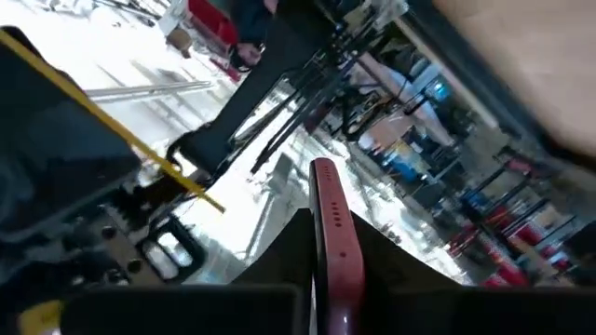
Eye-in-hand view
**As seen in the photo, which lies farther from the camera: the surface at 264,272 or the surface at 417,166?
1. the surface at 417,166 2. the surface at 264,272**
1

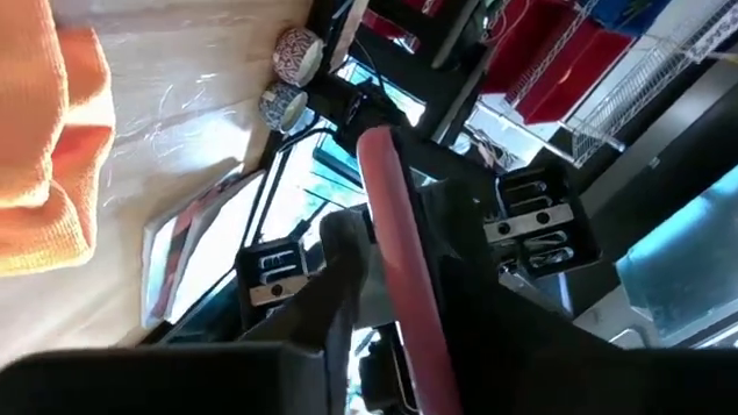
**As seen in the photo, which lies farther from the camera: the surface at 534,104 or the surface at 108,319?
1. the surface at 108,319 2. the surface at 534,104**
2

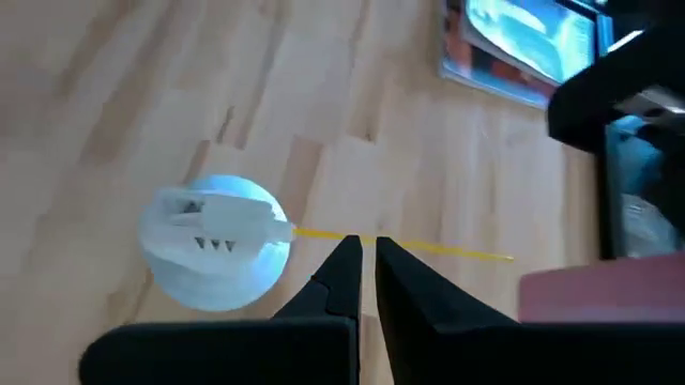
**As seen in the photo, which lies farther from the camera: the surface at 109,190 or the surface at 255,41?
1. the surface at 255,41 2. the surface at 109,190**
1

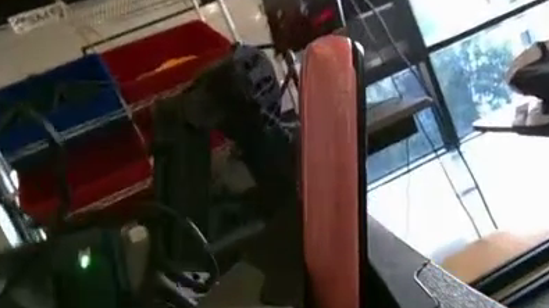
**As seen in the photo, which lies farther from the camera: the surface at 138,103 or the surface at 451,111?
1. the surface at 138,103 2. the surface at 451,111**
2

